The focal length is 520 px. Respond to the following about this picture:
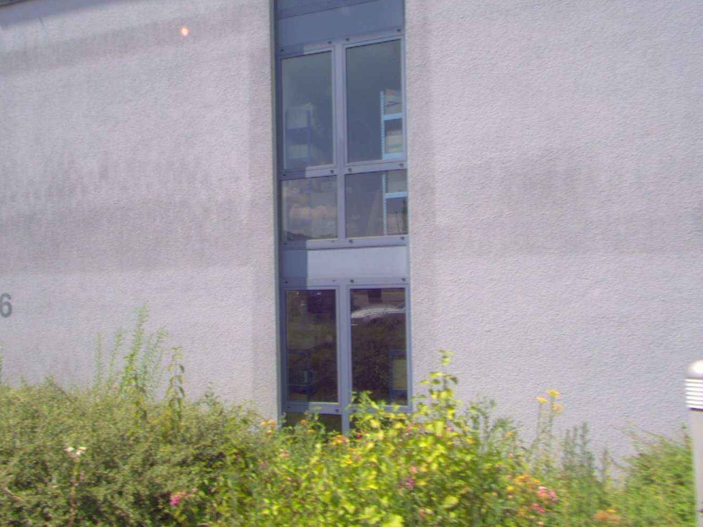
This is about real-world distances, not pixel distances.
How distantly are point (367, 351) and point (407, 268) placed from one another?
4.91 m

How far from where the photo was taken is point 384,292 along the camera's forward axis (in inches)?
280

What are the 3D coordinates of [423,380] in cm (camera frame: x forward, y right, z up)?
(677, 93, -146)

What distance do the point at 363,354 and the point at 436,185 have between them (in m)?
5.09

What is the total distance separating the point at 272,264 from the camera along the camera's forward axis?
734 centimetres

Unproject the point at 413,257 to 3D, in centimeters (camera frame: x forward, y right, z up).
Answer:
(686, 80, 7)

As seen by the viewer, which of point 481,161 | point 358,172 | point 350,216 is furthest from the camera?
point 350,216

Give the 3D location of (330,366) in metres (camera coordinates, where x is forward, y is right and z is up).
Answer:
(8.58, -0.36, -1.65)

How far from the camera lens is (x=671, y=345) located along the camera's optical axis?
6185 millimetres

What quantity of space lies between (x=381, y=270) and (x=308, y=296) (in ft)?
7.01

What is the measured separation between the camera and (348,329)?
719cm

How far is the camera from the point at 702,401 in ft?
19.8

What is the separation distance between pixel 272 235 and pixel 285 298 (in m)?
0.89

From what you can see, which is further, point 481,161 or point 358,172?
point 358,172

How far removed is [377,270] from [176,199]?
10.5ft

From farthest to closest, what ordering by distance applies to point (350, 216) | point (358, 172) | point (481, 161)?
point (350, 216), point (358, 172), point (481, 161)

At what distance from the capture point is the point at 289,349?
24.5 feet

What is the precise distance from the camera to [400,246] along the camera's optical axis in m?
7.08

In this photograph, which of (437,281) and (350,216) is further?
(350,216)

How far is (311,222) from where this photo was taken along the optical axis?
7.87 meters

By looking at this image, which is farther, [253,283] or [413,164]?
[253,283]

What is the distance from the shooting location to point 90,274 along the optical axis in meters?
8.07

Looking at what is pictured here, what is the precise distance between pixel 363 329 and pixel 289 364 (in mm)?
3796
